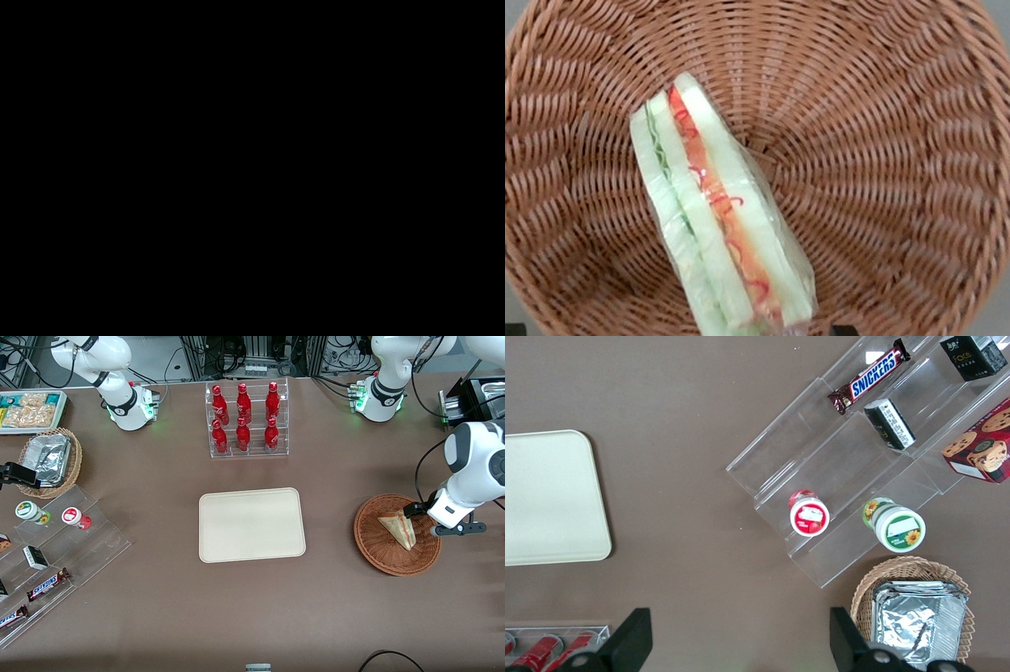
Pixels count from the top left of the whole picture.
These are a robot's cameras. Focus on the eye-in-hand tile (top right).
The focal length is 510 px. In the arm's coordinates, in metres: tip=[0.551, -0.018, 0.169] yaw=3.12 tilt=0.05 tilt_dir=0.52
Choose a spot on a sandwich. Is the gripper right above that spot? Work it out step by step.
Sandwich: at (719, 227)
Going straight down, the gripper lands at: (699, 255)
Gap right in the picture ≈ 0.010 m
Gap up in the picture ≈ 0.011 m
Picture right, in the arm's axes = (cos(yaw), sin(yaw)) = (cos(3.12), sin(3.12)) = (-1.000, 0.022)
Picture up, in the arm's axes = (-sin(yaw), cos(yaw)) = (-0.022, -1.000)
Move = gap right × picture right + gap up × picture up = 0.010 × (-1.000, 0.022) + 0.011 × (-0.022, -1.000) = (-0.010, -0.011) m
New position = tip + move = (0.551, -0.018) + (-0.010, -0.011) = (0.541, -0.029) m
Distance to move = √((-0.010)² + (-0.011)²) = 0.015 m
Lined up (within 0.02 m)? 0.015 < 0.02, so yes
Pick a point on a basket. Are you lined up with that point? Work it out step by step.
Basket: at (888, 84)
Going straight down, the gripper lands at: (699, 255)
Gap right in the picture ≈ 0.105 m
Gap up in the picture ≈ 0.073 m
Picture right, in the arm's axes = (cos(yaw), sin(yaw)) = (cos(3.12), sin(3.12)) = (-1.000, 0.022)
Picture up, in the arm's axes = (-sin(yaw), cos(yaw)) = (-0.022, -1.000)
Move = gap right × picture right + gap up × picture up = 0.105 × (-1.000, 0.022) + 0.073 × (-0.022, -1.000) = (-0.107, -0.071) m
New position = tip + move = (0.551, -0.018) + (-0.107, -0.071) = (0.444, -0.089) m
Distance to move = √((-0.107)² + (-0.071)²) = 0.128 m
Lined up (within 0.02 m)? 0.128 ≥ 0.02, so no
